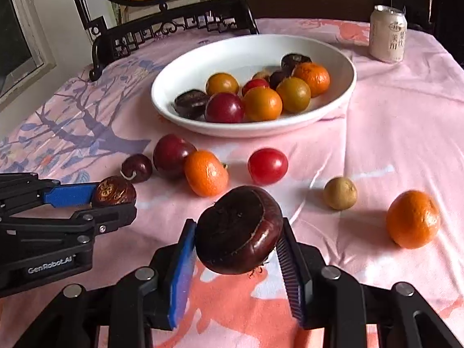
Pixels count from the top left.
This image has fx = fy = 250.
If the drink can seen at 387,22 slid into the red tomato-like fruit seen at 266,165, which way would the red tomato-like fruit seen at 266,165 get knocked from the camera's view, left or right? Left
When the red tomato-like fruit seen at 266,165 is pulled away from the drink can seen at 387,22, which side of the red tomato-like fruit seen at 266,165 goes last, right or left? Right
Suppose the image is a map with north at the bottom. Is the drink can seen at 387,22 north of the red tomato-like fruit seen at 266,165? No
